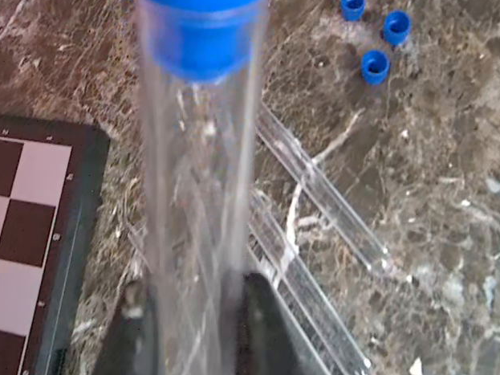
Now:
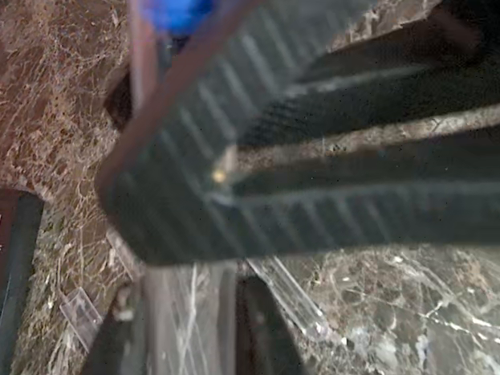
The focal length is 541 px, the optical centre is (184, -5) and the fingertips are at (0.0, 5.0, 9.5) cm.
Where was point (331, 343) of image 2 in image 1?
[396, 280]
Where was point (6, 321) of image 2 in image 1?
[76, 246]
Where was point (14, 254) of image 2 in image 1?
[83, 184]
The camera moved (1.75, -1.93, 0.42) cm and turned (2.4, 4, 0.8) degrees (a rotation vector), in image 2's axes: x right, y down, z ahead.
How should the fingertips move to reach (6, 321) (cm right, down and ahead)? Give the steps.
Match in image 1: (76, 246)
Lens distortion: small, but non-square pixels can throw off triangulation
Depth ≈ 30.4 cm
Right of the camera ≈ -10.0 cm
Down from the camera ≈ 17.2 cm
Offset = (right, down, depth) − fingertips = (-10.0, 17.2, 30.4) − (0.0, 5.0, 9.5) = (-10.0, 12.2, 20.9) cm
Is that point where the fingertips would close? no
